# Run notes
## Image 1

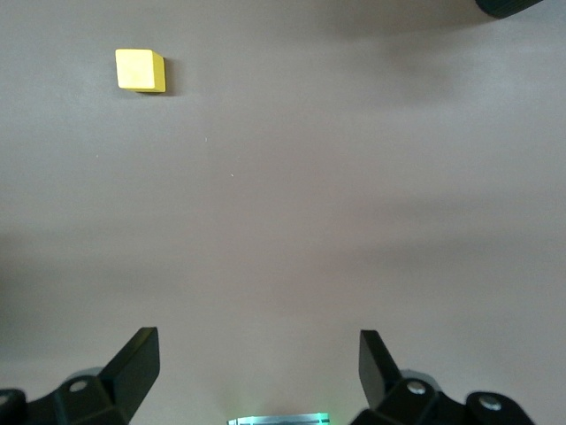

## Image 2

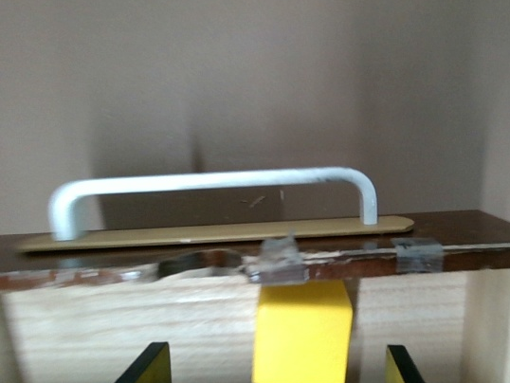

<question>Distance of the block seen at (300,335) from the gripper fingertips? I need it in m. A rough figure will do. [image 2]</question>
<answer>0.02</answer>
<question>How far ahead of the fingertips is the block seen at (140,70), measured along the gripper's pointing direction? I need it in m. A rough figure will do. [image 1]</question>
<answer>0.32</answer>
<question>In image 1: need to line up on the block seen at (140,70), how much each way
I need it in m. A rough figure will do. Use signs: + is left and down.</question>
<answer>(+0.18, -0.22)</answer>
